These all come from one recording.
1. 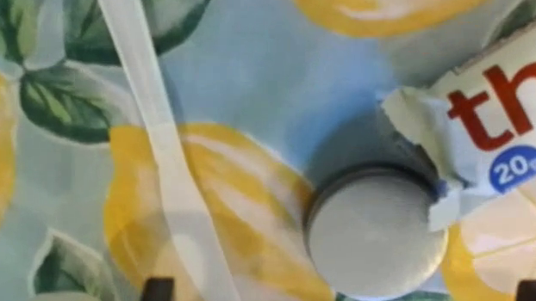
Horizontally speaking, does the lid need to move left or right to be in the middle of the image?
Left.
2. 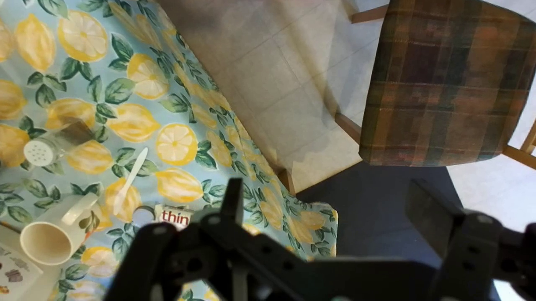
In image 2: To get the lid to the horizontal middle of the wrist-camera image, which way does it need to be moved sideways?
Right.
